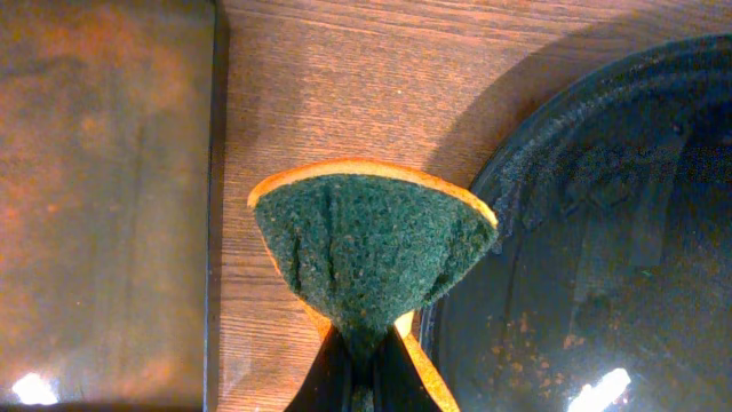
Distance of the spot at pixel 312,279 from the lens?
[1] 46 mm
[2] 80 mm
2
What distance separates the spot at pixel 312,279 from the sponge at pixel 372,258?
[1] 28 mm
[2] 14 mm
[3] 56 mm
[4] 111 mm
2
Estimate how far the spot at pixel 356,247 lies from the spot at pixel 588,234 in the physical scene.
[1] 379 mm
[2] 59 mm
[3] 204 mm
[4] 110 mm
3
